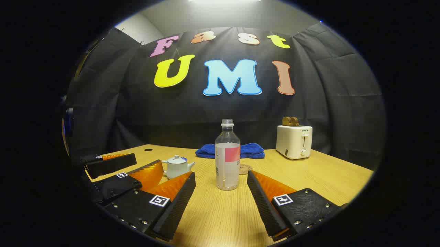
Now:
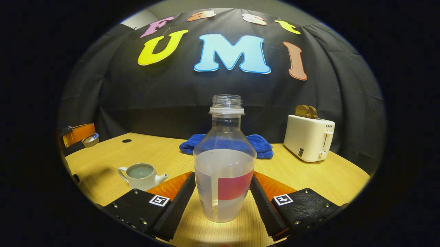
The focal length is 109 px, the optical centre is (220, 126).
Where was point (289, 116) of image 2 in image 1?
[278, 127]
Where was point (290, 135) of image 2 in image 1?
[279, 141]
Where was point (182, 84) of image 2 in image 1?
[194, 105]
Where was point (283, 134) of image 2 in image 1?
[275, 141]
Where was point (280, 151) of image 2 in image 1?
[272, 153]
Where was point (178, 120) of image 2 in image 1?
[192, 134]
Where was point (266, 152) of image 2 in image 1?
[259, 154]
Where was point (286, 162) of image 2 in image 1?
[276, 160]
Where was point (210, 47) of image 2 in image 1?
[214, 73]
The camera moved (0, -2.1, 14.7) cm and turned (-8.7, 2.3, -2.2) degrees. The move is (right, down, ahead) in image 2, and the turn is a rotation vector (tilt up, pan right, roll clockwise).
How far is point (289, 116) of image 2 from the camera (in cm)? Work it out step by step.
Match in image 1: (278, 127)
Lens distortion: too large to triangulate
Depth ≈ 39.5 cm
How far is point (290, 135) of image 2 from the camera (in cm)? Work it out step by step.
Match in image 1: (279, 141)
Lens distortion: too large to triangulate
Depth ≈ 38.2 cm
